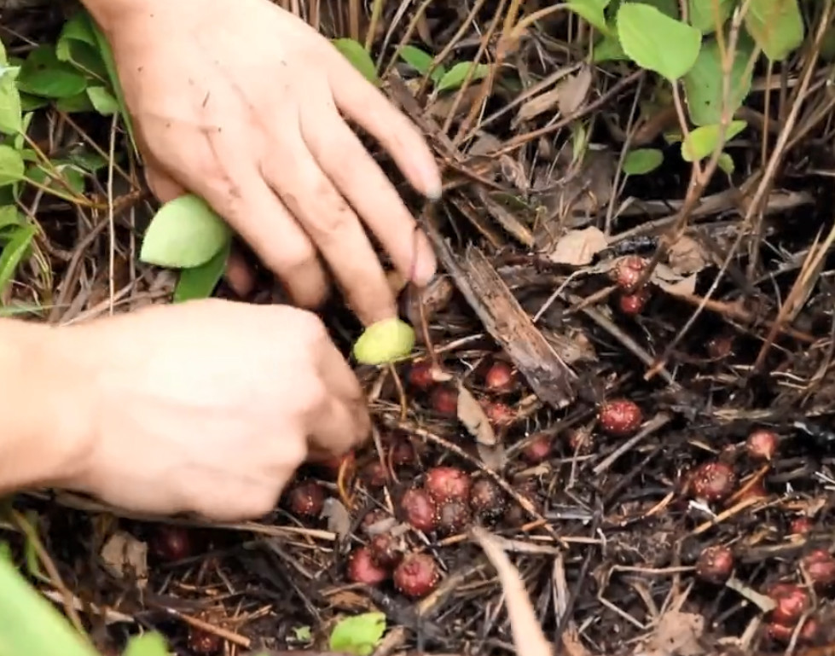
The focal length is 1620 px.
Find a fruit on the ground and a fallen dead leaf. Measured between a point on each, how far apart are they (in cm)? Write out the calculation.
Fruit on the ground: at (712, 481), depth ≈ 63.6 cm
Fallen dead leaf: at (578, 246), depth ≈ 68.2 cm
Gap across the image ≈ 10.6 cm
Depth gap = 68.2 - 63.6 = 4.6 cm
Distance = √(gap across the image² + depth gap²) = √(10.6² + 4.6²) = 11.6 cm
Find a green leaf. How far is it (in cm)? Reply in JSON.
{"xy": [184, 234], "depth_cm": 66.1}
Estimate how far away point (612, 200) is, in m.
0.69
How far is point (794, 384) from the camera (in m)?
0.65
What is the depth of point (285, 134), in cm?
65.7
